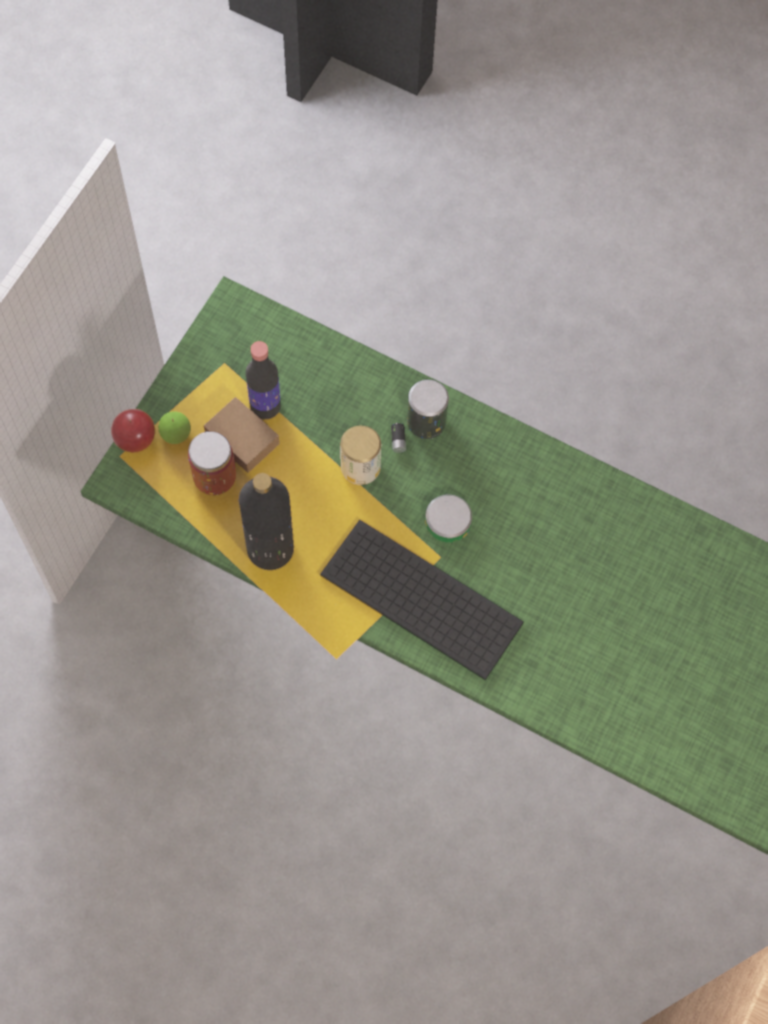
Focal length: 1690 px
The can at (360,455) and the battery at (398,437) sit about 13 cm from each other.
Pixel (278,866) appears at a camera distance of 381 cm.
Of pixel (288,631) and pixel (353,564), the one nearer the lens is pixel (353,564).
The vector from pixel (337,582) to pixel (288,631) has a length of 97 cm.
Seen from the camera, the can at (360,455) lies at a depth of 306 cm.
